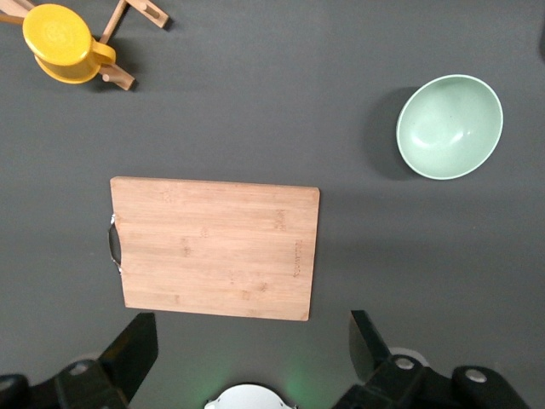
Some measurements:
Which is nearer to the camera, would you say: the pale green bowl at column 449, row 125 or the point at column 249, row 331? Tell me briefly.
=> The pale green bowl at column 449, row 125.
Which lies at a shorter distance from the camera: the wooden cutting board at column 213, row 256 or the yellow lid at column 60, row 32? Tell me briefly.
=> The yellow lid, it seems.
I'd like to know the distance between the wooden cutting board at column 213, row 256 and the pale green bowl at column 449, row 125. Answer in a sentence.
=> I get 0.412 m.
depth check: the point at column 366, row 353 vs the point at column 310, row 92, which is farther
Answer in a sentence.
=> The point at column 310, row 92 is deeper.
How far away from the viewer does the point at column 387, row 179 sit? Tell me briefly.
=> 0.508 m, roughly.
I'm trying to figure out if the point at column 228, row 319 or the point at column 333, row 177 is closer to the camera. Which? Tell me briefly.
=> the point at column 333, row 177
